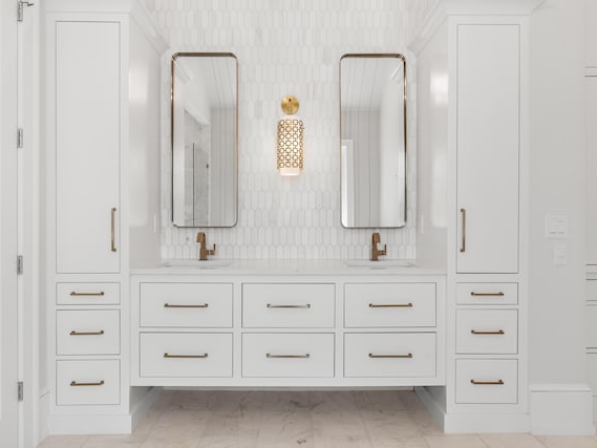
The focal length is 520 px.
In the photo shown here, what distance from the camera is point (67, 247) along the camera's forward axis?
291 centimetres

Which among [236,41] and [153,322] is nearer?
[153,322]

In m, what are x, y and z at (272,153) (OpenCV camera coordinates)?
(-0.19, -0.50, 3.70)

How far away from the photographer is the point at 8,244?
2557mm

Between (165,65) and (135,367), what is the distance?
6.81 feet

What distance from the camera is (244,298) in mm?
2976

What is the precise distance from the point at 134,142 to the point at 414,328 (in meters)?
1.96

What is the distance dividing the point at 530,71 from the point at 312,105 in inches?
56.1

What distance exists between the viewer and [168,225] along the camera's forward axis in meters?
3.67

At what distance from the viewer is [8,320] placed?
2.54 metres

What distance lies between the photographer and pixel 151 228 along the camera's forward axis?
11.2ft

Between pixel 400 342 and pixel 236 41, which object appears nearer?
pixel 400 342

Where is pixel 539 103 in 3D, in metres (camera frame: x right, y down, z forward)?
(1.39, -0.70, 2.99)

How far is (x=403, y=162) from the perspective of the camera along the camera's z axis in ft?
12.0

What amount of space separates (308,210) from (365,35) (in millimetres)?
1315

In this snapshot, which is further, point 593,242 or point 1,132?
point 593,242

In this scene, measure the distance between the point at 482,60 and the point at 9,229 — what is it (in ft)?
8.76

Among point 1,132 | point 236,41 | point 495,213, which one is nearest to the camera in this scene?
point 1,132

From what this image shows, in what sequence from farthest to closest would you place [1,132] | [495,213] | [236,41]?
[236,41]
[495,213]
[1,132]

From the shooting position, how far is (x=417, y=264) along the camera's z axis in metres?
3.49

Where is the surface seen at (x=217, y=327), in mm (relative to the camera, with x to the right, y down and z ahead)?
(-463, 595, 2966)

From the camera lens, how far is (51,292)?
2.90m

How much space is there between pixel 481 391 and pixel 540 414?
369 millimetres
